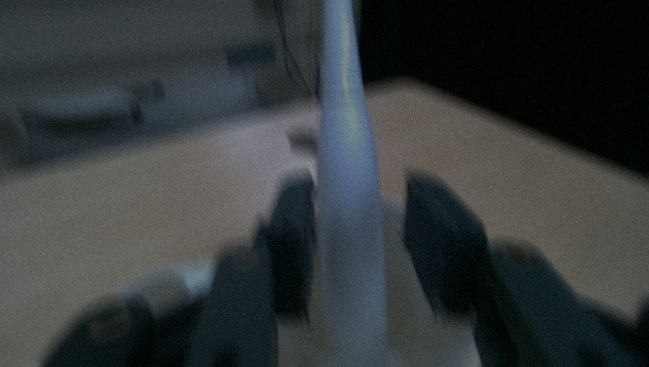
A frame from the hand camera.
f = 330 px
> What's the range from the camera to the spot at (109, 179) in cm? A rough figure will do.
30 cm
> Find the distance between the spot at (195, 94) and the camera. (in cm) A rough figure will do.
202 cm
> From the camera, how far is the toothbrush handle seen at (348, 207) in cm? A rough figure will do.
10 cm
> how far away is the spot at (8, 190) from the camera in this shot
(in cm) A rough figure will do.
29 cm
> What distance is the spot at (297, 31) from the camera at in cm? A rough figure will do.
144 cm
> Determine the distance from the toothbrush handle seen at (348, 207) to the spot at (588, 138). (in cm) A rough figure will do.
114 cm
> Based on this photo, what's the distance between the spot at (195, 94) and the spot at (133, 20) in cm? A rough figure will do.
93 cm
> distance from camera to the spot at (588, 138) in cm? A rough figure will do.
95 cm
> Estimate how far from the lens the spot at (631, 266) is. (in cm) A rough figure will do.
24 cm
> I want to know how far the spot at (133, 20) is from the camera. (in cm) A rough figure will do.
110 cm
